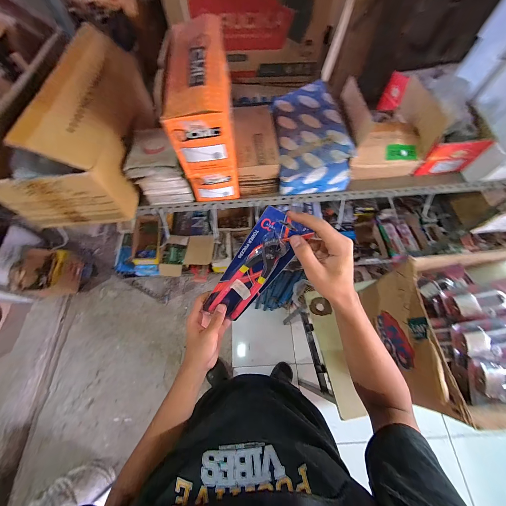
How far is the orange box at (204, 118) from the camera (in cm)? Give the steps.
Opposite edges: (188, 20), (204, 201)
Real span ≈ 44.7 cm
Span in pixels = √((204 - 188)² + (201 - 20)²) = 182 px
Focal length ≈ 210 px
Depth = focal length · real span / span in pixels = 210 · 44.7 / 182 = 51.6 cm
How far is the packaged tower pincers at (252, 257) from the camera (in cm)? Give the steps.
Opposite edges: (289, 219), (225, 317)
Real span ≈ 20.1 cm
Span in pixels = √((289 - 225)² + (317 - 219)²) = 117 px
Depth = focal length · real span / span in pixels = 210 · 20.1 / 117 = 36.1 cm
